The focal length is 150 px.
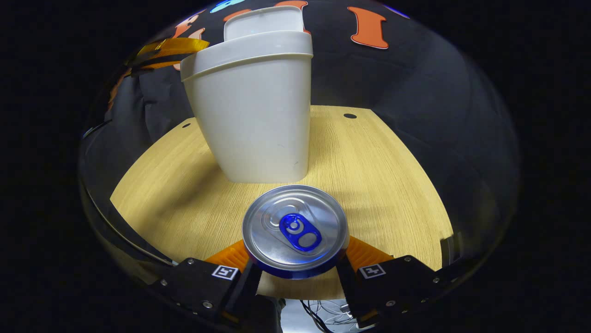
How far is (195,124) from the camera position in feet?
1.915

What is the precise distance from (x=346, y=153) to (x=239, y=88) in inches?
11.47

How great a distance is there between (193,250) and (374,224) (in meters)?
0.322

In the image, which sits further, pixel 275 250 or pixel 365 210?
pixel 365 210

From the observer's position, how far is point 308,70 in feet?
0.506

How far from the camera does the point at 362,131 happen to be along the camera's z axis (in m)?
0.430

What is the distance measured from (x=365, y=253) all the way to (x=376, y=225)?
0.478 feet

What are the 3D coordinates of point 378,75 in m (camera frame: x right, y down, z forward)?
(0.345, -0.453, 0.422)

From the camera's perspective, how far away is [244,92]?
0.156 metres

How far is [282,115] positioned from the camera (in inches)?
7.38

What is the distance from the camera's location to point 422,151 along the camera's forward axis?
493mm

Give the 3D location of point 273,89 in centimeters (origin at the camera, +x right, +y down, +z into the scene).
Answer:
(-2.9, -11.4, 15.6)

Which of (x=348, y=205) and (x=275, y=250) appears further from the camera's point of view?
(x=348, y=205)

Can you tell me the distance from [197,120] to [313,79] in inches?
20.24

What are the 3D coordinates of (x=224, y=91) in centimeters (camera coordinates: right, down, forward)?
(-9.6, -11.9, 15.2)

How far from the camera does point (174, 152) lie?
0.410m

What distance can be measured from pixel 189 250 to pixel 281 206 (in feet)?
0.786

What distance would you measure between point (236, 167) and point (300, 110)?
0.551ft

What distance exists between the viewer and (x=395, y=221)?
0.205m

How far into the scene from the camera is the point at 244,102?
16.9cm

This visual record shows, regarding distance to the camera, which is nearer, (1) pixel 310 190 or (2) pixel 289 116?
(1) pixel 310 190

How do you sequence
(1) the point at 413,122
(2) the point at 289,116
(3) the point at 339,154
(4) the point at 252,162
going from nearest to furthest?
(2) the point at 289,116, (4) the point at 252,162, (3) the point at 339,154, (1) the point at 413,122

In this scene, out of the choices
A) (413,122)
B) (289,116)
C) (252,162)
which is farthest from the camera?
(413,122)
